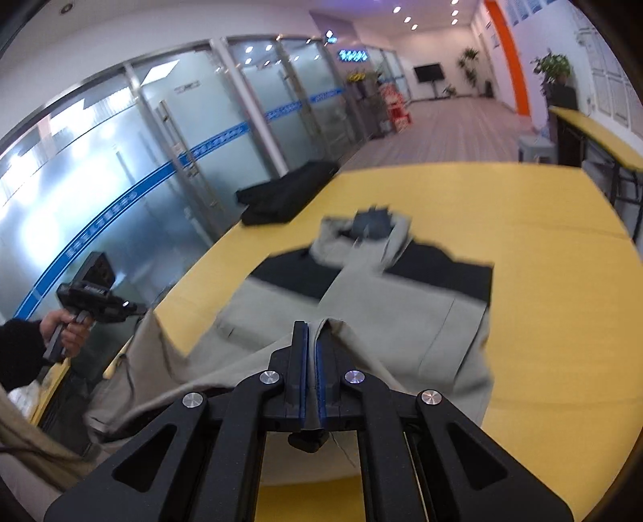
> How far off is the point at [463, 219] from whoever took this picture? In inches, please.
19.5
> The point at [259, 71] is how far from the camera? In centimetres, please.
227.7
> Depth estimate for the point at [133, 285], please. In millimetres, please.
1693
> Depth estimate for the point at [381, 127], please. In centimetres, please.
406.2
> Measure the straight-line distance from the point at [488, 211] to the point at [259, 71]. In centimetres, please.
302.5
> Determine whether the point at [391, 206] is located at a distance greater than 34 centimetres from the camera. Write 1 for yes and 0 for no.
1
